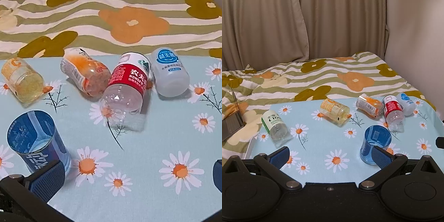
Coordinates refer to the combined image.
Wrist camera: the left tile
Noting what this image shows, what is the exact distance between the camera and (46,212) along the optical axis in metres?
0.067

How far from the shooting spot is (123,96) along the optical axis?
35.4 centimetres

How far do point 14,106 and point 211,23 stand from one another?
0.853m

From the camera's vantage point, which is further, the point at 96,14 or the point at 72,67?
the point at 96,14

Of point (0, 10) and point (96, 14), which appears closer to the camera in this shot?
point (96, 14)

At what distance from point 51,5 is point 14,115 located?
3.055 ft

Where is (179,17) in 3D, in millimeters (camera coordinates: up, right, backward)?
(409, 293, -925)

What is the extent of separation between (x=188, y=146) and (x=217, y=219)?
0.968 ft

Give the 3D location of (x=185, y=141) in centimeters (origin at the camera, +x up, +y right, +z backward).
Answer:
(-4.8, 11.6, -34.6)

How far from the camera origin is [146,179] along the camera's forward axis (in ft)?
1.017

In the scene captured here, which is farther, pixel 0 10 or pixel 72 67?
pixel 0 10

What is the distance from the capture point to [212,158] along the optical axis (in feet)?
1.052

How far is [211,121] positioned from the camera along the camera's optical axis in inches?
14.48

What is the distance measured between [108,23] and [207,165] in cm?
73.5

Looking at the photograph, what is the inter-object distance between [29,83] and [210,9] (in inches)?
35.87

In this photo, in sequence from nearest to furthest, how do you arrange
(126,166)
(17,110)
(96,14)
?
(126,166), (17,110), (96,14)

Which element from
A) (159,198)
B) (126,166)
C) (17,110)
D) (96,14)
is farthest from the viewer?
(96,14)

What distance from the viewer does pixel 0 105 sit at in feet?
1.360

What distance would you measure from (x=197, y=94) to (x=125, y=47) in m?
0.443

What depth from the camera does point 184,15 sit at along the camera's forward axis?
3.071 ft

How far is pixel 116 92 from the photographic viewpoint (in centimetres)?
35.4

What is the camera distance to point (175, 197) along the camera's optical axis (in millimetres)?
289

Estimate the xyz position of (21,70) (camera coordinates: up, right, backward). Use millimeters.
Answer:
(75, -168, -405)
